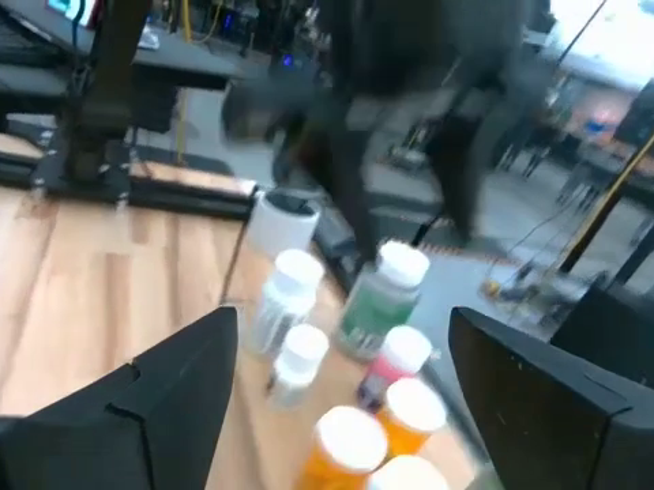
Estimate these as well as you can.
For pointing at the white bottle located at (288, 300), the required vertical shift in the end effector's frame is down.
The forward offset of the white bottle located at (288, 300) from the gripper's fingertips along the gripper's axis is 25 centimetres.
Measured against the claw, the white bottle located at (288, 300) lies left.
